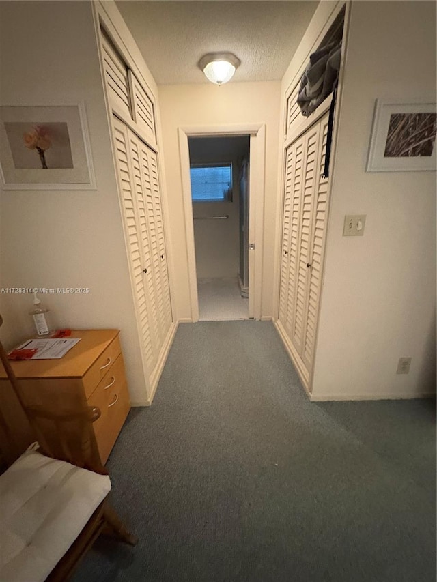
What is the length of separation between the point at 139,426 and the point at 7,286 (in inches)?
43.9

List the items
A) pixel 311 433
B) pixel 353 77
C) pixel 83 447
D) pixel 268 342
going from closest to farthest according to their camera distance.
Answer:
pixel 83 447 < pixel 353 77 < pixel 311 433 < pixel 268 342

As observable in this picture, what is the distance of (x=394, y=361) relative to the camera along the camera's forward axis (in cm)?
154

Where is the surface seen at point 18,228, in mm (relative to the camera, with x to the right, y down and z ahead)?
(-1050, -327, 1235)

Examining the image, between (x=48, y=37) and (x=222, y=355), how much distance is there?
2.19 m

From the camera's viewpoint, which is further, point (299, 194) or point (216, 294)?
point (216, 294)

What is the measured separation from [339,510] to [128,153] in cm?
214

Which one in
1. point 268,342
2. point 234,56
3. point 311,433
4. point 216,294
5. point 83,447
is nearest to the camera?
point 83,447

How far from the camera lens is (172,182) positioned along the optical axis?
2.34m

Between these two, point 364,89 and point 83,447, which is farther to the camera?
point 364,89

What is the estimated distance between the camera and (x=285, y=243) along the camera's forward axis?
2.26 meters

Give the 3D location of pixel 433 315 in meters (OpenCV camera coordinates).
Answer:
(1.31, 0.15, 1.44)

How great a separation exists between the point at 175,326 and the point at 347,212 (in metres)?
2.00

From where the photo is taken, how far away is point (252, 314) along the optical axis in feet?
9.12

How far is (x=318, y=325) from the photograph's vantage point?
58.5 inches

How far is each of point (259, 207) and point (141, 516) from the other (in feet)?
7.94

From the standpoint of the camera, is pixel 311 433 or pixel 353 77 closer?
pixel 353 77

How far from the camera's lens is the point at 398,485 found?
3.67 ft

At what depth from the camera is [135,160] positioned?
5.16 feet

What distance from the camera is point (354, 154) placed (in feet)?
3.92

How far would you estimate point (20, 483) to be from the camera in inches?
31.1

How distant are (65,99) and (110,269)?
83 centimetres

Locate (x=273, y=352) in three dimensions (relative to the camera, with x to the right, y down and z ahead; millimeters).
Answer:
(505, 564, 2158)
